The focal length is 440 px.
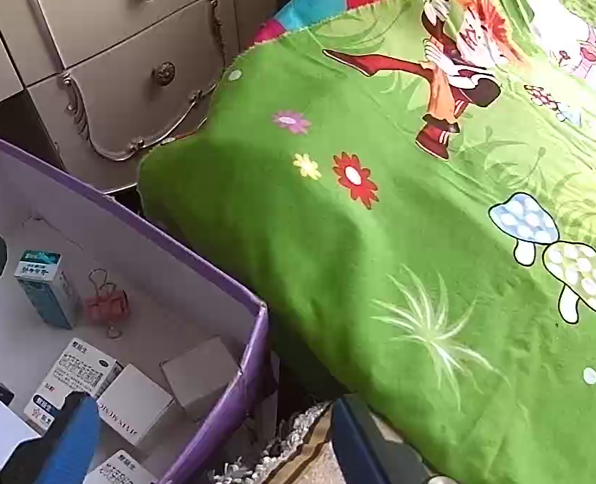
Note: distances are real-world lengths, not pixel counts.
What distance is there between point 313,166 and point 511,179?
5.89 inches

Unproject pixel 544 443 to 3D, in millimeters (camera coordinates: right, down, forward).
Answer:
(127, 93, 177)

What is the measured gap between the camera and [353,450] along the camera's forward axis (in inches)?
3.76

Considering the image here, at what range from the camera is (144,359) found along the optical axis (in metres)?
0.303

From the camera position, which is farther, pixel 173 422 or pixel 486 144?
pixel 486 144

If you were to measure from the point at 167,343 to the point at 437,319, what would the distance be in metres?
0.197

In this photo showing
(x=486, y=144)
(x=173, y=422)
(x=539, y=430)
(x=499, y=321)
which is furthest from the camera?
(x=486, y=144)

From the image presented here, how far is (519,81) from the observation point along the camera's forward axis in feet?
1.226

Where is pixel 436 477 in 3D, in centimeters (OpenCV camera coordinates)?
(3.1, 4.7, 7.8)

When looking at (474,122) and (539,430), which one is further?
(474,122)

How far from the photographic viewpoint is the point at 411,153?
0.938ft

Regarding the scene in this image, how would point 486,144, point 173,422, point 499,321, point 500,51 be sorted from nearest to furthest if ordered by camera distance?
point 499,321, point 173,422, point 486,144, point 500,51

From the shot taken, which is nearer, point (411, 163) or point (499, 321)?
point (499, 321)

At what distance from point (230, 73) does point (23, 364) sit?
274 millimetres

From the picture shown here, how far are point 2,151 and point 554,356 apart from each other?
0.411 m

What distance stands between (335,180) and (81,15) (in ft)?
0.986

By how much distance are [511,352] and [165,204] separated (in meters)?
0.222

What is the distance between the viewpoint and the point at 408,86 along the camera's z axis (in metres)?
0.319

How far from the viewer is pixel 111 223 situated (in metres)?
0.266

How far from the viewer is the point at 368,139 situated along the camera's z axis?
27.5cm

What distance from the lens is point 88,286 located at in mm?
338

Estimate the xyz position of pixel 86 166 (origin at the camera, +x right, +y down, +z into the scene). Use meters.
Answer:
(-0.237, -0.092, 0.458)

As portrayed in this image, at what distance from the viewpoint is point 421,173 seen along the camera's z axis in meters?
0.273
